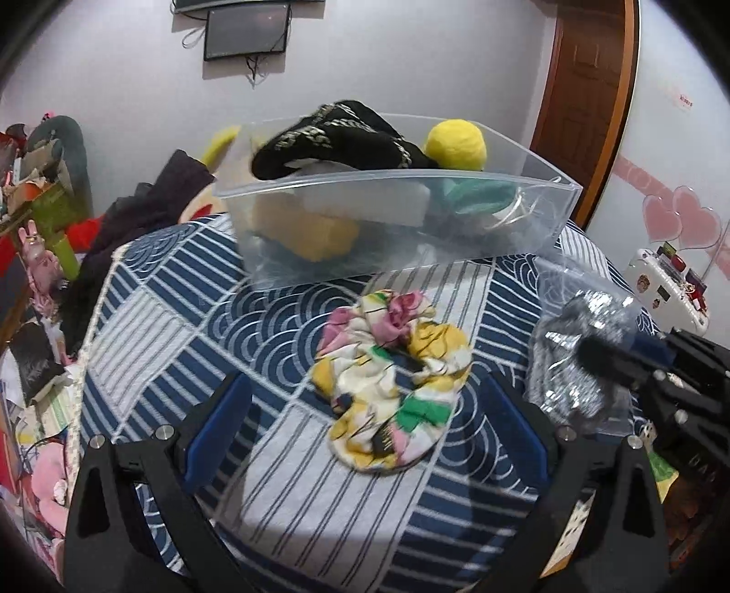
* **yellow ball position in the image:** (456, 143)
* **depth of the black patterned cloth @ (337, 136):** 119 millimeters
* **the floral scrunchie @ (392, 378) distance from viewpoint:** 121 millimeters
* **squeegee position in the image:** not found
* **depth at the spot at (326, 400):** 128 millimeters
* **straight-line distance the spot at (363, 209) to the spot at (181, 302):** 130 millimeters
